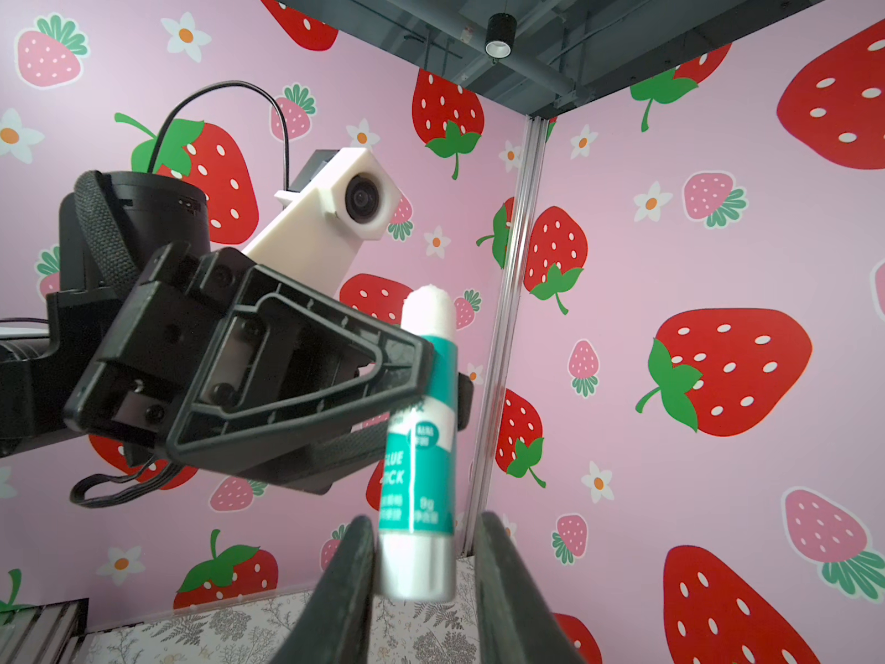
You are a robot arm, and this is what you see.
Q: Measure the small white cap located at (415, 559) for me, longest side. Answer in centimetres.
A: Best guess, 1.8 cm.
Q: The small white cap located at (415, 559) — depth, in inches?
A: 3.4 in.
